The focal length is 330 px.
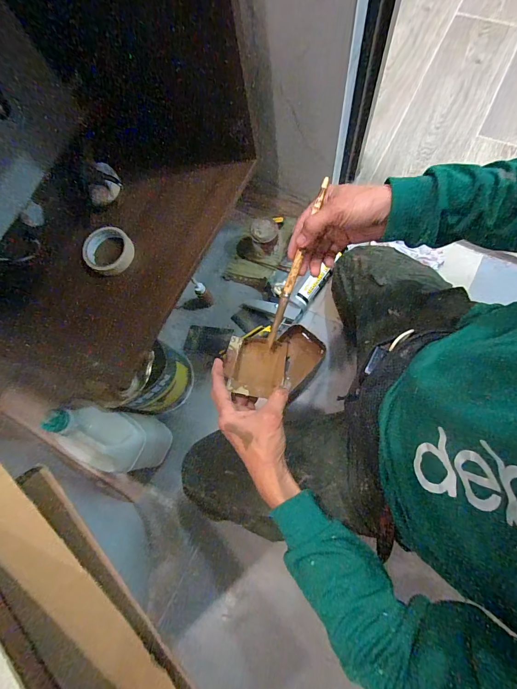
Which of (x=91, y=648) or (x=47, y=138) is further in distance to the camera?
(x=47, y=138)

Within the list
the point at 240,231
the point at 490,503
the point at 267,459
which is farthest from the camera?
the point at 240,231

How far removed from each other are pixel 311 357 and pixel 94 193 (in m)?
0.591

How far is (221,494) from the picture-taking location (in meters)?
0.579

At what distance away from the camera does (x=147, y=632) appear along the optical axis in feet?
1.022

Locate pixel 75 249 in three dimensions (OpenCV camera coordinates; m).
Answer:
(-0.404, -0.211, 0.737)

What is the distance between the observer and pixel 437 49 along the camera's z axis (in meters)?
0.970

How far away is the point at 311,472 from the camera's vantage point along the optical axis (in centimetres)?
52.0

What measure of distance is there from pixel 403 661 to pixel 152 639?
0.224 m

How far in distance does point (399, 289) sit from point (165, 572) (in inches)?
29.87

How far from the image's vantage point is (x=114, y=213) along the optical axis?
0.718 metres

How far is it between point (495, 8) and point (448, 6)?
14.8 cm

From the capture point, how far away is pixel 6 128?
0.577 m

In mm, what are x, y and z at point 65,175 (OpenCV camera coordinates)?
(-379, -331, 654)

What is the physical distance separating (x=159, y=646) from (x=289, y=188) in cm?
92.8

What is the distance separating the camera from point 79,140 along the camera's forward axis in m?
0.622

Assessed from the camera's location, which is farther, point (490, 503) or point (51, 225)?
point (51, 225)

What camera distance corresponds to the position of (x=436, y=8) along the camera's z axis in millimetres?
1058

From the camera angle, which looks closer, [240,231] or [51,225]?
[51,225]

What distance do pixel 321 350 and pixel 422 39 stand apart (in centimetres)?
104.0

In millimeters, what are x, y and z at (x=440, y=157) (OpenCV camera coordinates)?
(504, -517, 922)

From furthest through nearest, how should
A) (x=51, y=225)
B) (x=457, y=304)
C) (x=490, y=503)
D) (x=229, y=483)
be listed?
1. (x=51, y=225)
2. (x=229, y=483)
3. (x=457, y=304)
4. (x=490, y=503)

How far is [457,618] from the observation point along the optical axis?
30.1 cm
